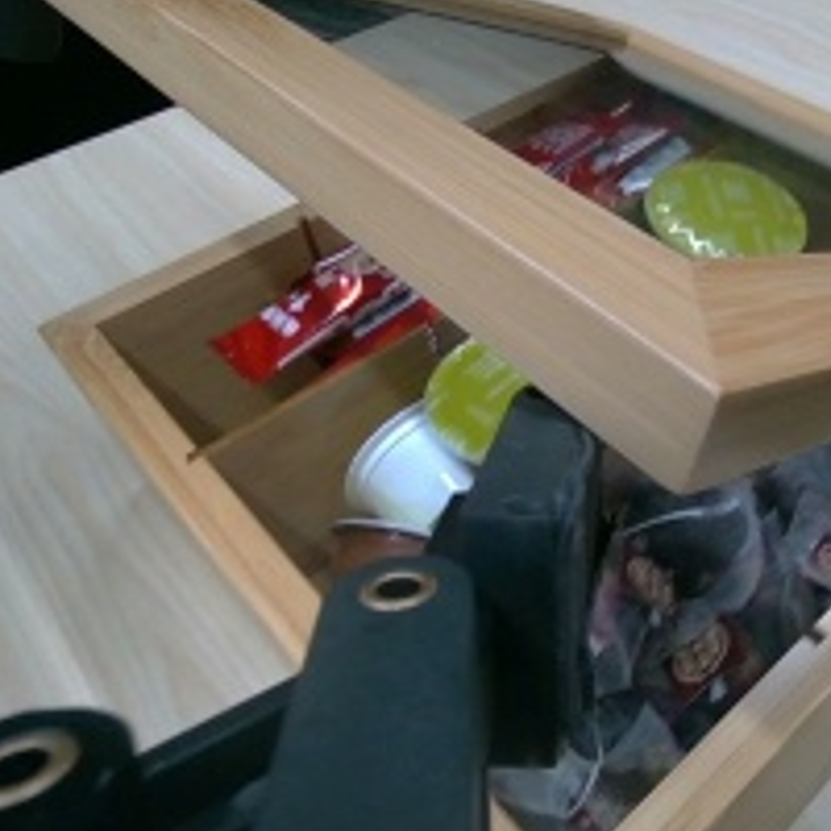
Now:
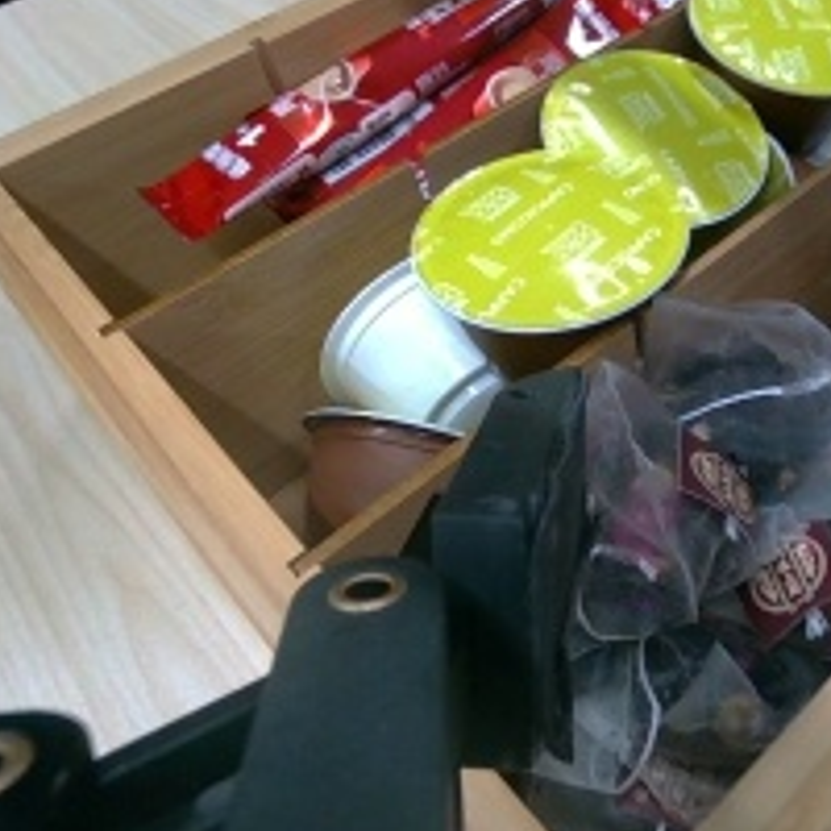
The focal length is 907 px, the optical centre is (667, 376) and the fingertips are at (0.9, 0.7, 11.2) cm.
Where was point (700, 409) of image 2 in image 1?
[638, 525]
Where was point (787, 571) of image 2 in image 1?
[700, 650]
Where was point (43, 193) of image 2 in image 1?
[133, 341]
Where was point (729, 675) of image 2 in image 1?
[655, 728]
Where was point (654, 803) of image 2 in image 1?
[594, 828]
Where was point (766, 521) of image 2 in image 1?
[687, 611]
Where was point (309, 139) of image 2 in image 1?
[344, 303]
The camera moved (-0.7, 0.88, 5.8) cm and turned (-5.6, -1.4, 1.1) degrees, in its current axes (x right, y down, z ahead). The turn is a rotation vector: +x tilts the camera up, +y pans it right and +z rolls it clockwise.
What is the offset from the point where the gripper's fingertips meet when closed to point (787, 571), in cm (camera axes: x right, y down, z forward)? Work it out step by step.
Same point in image 1: (700, 650)
Lens distortion: small
With the camera's turn undone = (700, 650) rotated by (5.6, 1.4, -1.1) degrees = (725, 555)
Disparity in x = 725 - 787 = -62 px
Pixels from centre = 725 - 667 = 58 px
Depth = (focal length * move right - pixels from centre * move ahead) / disparity = (907 * (-0.7) - 58 * 5.8) / (-62) = (-634.9 - 336.4) / (-62) = -971.3 / (-62) = 15.7 cm
Right of the camera = (x - centre x) * depth / focal length = (787 - 667) * 15.7 / 907 = 2.1 cm
Down from the camera = (y - centre y) * depth / focal length = (571 - 376) * 15.7 / 907 = 3.4 cm
Offset = (right, down, depth) - fingertips = (2.1, 3.4, 15.7) - (0.9, 0.7, 11.2) = (1.2, 2.7, 4.5) cm
Between the fingers? no
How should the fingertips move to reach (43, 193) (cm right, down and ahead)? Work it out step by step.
Same point in image 1: (133, 341)
Lens distortion: small
With the camera's turn undone = (133, 341) rotated by (5.6, 1.4, -1.1) degrees = (157, 263)
Disparity in x = 157 - 43 = 114 px
Pixels from centre = 157 - 667 = -510 px
Depth = (focal length * move right - pixels from centre * move ahead) / disparity = (907 * (-0.7) - (-510) * 5.8) / 114 = (-634.9 - (-2958)) / 114 = 2323.1 / 114 = 20.4 cm
Right of the camera ≈ -14.2 cm
Down from the camera ≈ -4.2 cm
Offset = (right, down, depth) - fingertips = (-14.2, -4.2, 20.4) - (0.9, 0.7, 11.2) = (-15.1, -4.9, 9.2) cm
Between the fingers? no
